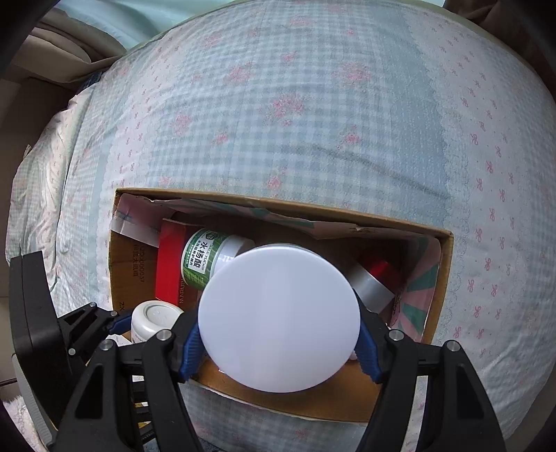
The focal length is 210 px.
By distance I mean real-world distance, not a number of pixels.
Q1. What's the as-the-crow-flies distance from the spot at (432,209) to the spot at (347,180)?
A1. 4.0 inches

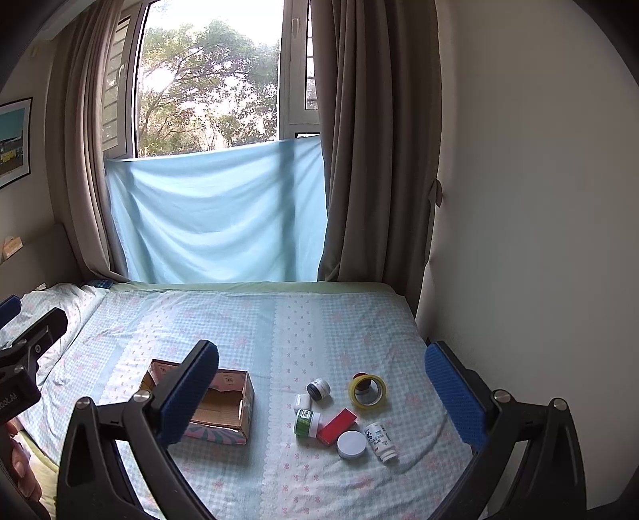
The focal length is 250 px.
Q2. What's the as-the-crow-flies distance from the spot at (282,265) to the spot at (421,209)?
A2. 30.3 inches

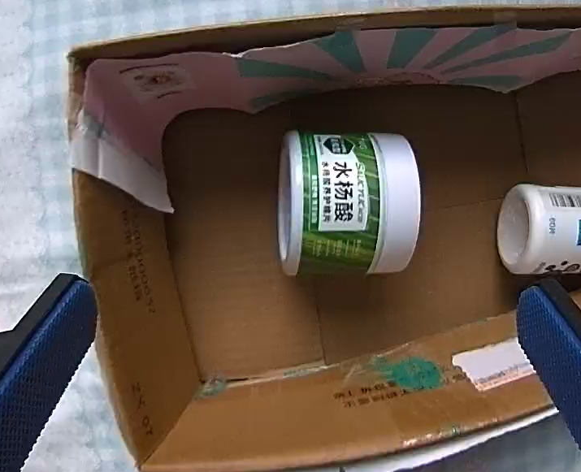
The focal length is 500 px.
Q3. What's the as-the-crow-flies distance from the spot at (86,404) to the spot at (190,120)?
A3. 7.3 inches

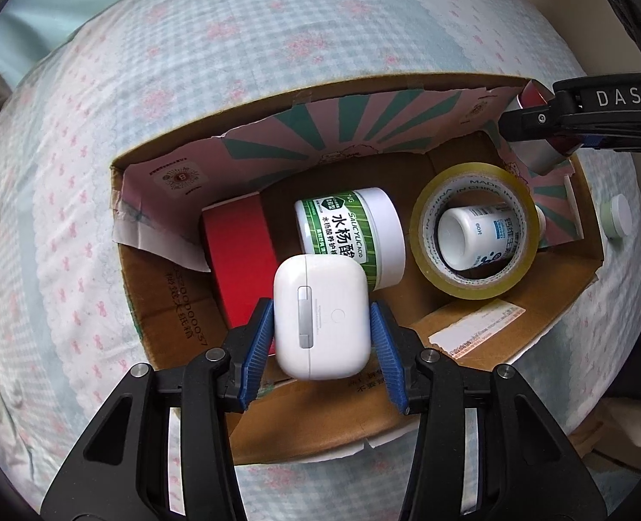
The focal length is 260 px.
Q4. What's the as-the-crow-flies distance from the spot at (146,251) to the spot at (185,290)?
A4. 1.6 inches

